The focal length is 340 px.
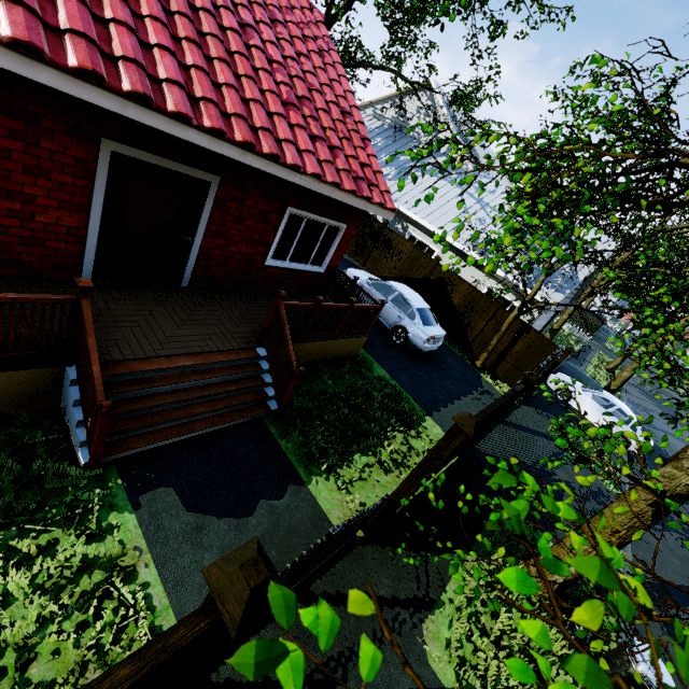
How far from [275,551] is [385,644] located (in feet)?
5.77

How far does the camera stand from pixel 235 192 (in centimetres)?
634

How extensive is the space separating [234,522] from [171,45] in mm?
6474

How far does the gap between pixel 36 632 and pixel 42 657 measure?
9.3 inches

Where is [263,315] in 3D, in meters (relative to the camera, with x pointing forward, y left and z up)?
(7.45, 1.76, 0.62)

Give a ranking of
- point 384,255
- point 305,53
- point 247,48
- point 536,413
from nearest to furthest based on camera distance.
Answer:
point 247,48 < point 305,53 < point 536,413 < point 384,255

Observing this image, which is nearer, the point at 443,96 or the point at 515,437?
the point at 515,437

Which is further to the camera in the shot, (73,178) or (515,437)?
(515,437)

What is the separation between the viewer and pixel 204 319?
633cm

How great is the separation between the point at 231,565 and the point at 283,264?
23.9 ft

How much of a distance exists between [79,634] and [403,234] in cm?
1822

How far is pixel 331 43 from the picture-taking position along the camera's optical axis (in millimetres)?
9281

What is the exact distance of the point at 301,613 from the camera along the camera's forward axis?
54cm

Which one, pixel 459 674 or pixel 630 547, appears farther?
pixel 630 547

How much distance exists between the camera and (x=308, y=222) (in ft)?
26.2

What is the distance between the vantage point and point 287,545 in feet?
15.2

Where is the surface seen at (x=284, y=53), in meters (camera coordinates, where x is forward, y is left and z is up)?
(7.21, 1.25, 6.09)

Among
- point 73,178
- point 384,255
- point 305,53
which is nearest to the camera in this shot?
point 73,178

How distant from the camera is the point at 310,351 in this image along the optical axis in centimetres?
781

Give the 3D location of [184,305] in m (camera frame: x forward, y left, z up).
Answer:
(6.39, 2.97, 0.73)

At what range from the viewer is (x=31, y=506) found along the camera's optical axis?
11.7ft

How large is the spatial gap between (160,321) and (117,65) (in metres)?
3.36

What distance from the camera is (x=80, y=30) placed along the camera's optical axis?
146 inches
